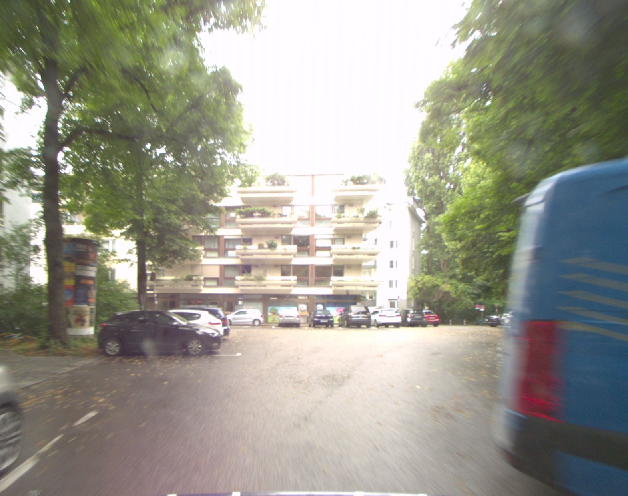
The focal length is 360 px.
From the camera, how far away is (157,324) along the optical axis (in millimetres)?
10327

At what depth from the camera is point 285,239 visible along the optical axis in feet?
128

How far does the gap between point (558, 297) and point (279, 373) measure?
7.06 meters

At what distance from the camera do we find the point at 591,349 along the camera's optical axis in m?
2.22

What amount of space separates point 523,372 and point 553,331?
0.28m

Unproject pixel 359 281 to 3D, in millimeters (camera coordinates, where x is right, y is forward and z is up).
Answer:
(3466, 32724, -2941)

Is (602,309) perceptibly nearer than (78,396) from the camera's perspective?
Yes

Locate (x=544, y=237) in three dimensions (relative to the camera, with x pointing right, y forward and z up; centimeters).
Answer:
(127, 246, 3)

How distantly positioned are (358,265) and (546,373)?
32634 millimetres

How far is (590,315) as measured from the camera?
7.38ft

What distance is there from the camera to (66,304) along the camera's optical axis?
12071 mm

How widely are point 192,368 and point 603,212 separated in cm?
869

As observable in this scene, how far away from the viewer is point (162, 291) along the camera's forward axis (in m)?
32.5

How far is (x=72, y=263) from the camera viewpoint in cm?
1236

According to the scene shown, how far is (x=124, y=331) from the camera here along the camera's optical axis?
10.0m

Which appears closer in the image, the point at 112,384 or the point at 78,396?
the point at 78,396

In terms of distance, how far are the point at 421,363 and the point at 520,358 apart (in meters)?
8.68

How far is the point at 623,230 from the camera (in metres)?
2.34

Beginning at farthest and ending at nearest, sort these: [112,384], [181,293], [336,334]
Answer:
[181,293], [336,334], [112,384]

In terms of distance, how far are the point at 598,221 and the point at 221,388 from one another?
6156mm

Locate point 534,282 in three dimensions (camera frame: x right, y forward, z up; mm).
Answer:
(1218, 2413, -223)

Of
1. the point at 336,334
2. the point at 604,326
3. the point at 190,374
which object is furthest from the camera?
the point at 336,334

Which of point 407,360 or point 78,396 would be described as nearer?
point 78,396
